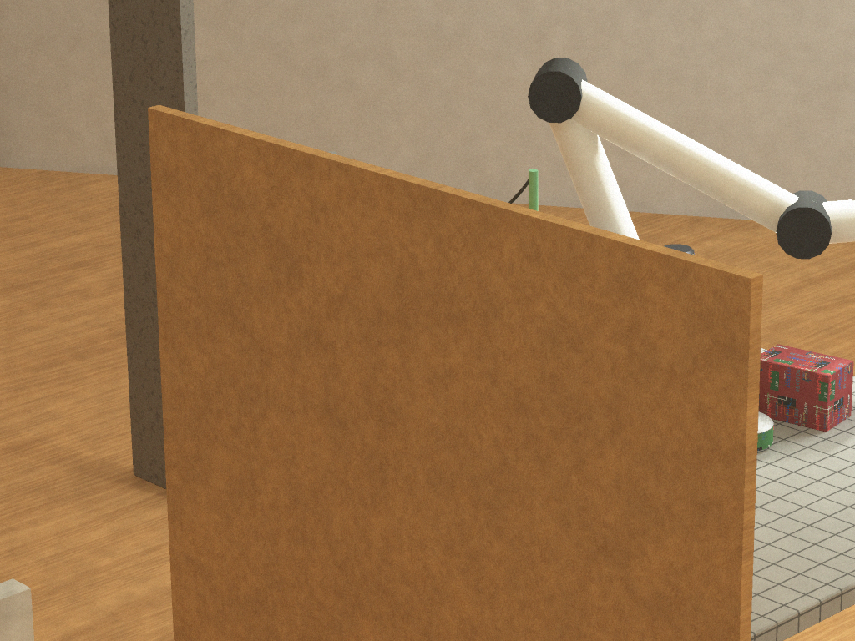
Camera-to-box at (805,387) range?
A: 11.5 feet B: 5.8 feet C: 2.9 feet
A
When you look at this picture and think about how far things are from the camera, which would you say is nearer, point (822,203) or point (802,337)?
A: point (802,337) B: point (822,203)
B
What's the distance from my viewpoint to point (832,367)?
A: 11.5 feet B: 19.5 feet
A
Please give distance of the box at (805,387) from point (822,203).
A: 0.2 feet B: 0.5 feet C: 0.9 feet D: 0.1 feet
C
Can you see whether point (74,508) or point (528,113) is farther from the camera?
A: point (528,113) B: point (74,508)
A
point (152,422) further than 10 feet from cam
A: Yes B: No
A
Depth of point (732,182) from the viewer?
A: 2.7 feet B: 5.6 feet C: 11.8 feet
C
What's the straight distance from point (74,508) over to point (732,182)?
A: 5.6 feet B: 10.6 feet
A
